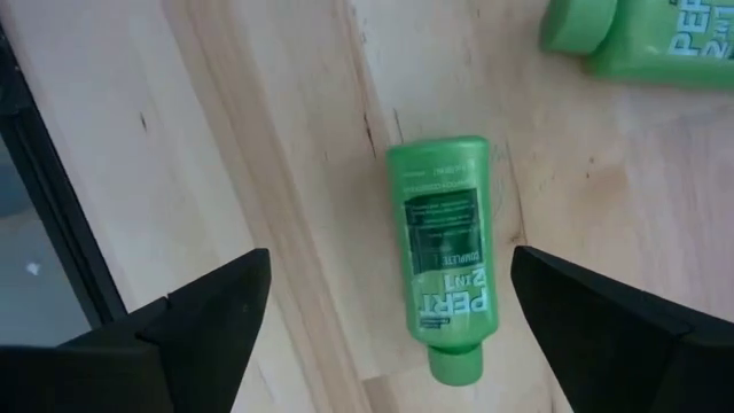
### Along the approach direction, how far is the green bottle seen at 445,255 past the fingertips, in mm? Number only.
24

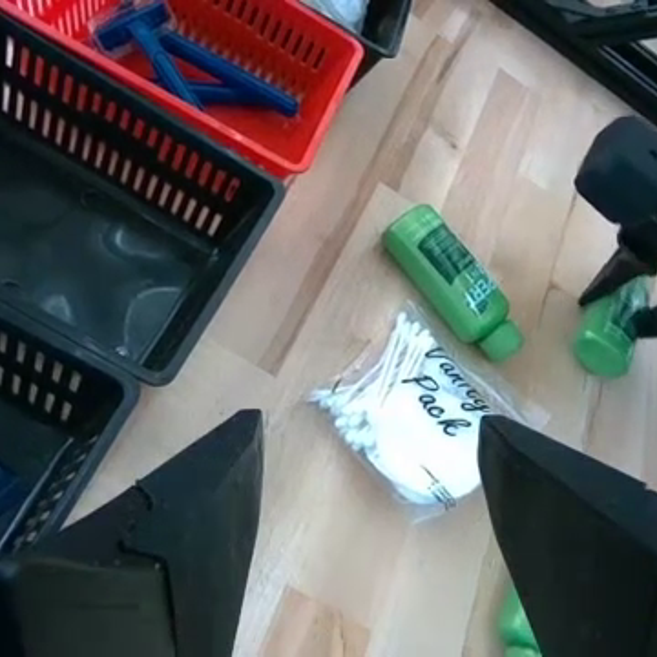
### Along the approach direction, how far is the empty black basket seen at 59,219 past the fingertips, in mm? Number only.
176

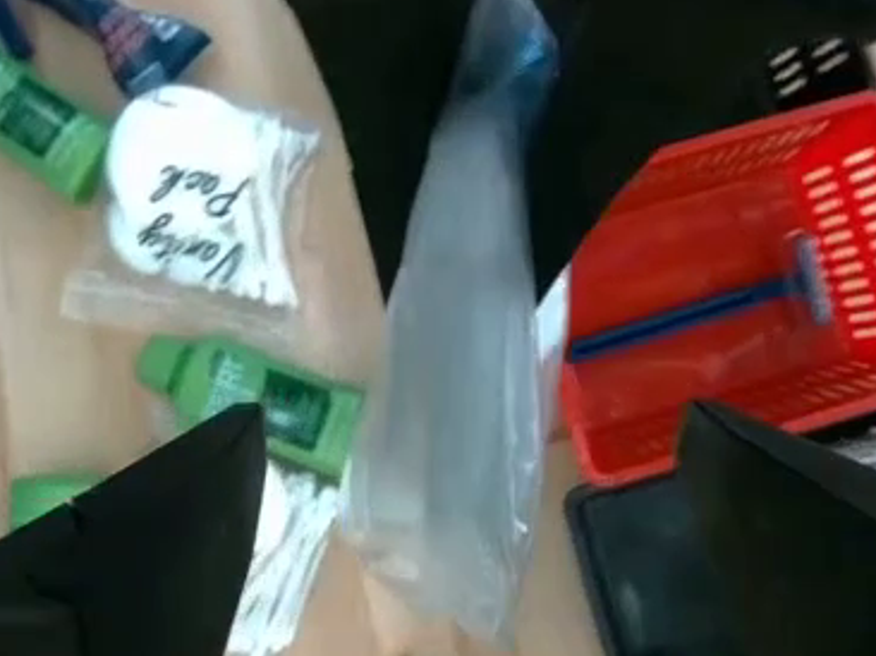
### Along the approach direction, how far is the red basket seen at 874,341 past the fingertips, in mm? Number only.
204

